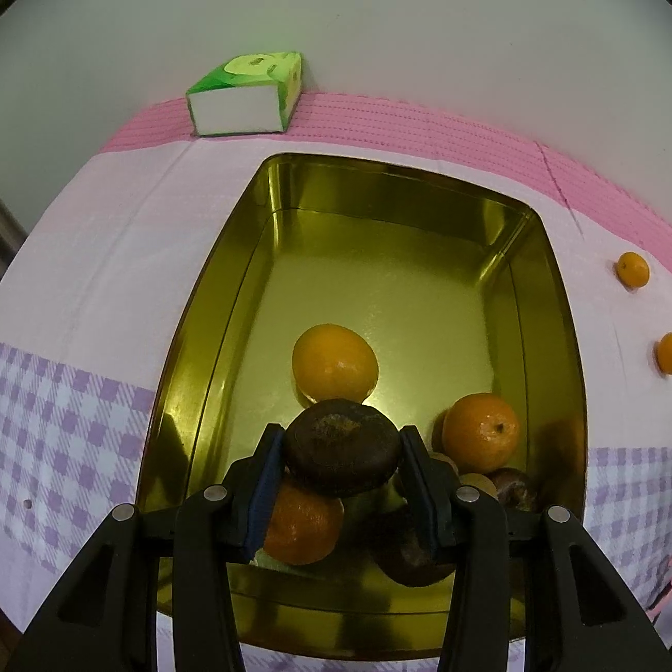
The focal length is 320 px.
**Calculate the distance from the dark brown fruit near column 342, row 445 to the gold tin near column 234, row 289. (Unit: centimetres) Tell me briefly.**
About 10.9 centimetres.

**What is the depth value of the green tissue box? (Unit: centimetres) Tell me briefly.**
Roughly 21.4 centimetres from the viewpoint.

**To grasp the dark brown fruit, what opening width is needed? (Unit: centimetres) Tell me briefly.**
3.9 centimetres wide.

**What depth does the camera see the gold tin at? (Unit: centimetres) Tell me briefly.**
Somewhere near 16.7 centimetres.

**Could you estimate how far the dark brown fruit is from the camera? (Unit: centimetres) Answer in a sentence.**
It's 10.1 centimetres away.

